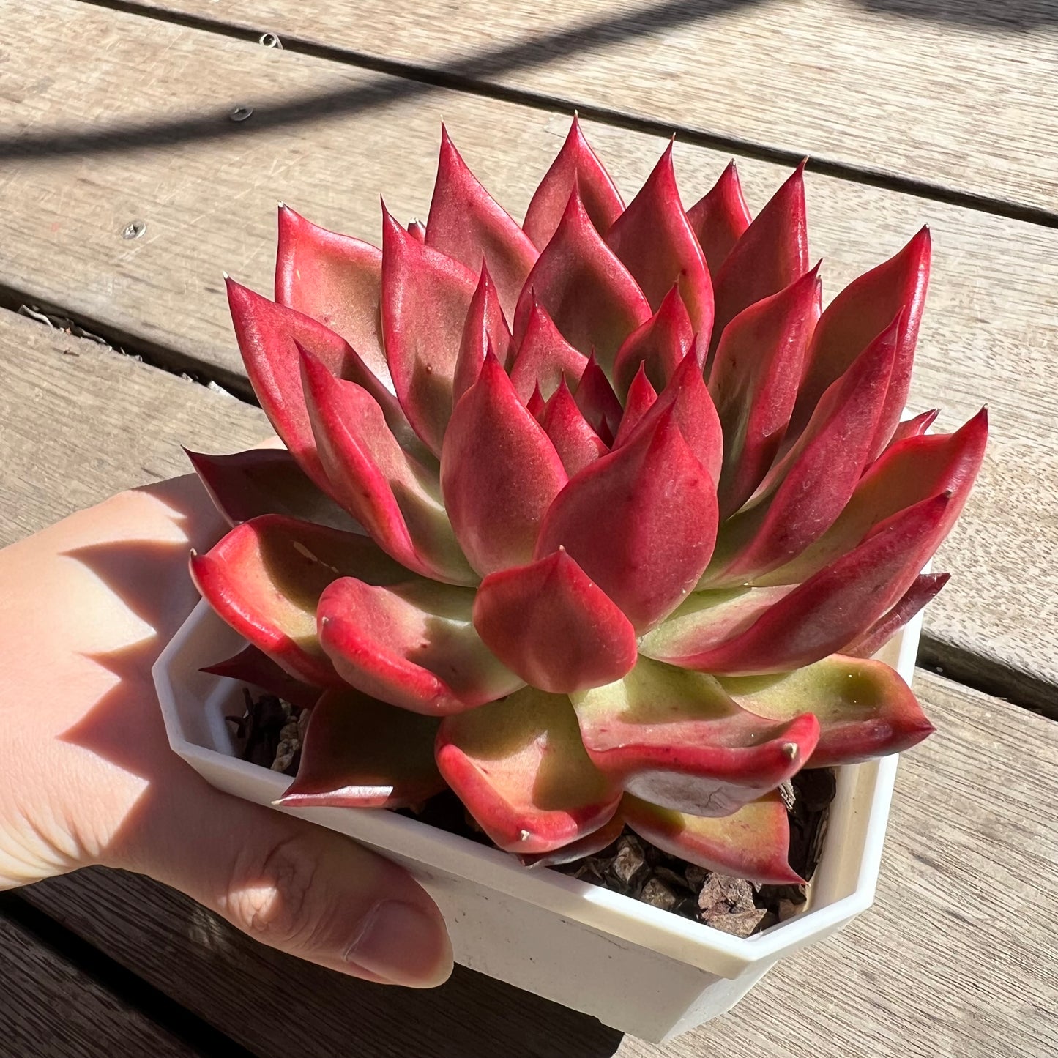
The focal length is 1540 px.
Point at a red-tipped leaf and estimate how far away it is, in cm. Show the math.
Location: (409, 644)
Opposite edges: (318, 606), (513, 689)
Apparent size = √((513 − 318)² + (689 − 606)²) = 212 px
True size ≈ 3.2 cm
Depth = focal length × true size / apparent size = 1540 × 3.2 / 212 = 23.2 cm
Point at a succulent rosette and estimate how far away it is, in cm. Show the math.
Location: (585, 508)
Opposite edges: (198, 470), (941, 539)
Apparent size = √((941 − 198)² + (539 − 470)²) = 746 px
True size ≈ 11.4 cm
Depth = focal length × true size / apparent size = 1540 × 11.4 / 746 = 23.5 cm
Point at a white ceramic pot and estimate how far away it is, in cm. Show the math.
Location: (551, 903)
Opposite edges: (176, 750), (842, 925)
Apparent size = √((842 − 176)² + (925 − 750)²) = 689 px
True size ≈ 11.3 cm
Depth = focal length × true size / apparent size = 1540 × 11.3 / 689 = 25.3 cm
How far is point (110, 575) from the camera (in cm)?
31.1
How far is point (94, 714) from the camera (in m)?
0.291
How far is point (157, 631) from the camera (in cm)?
30.7
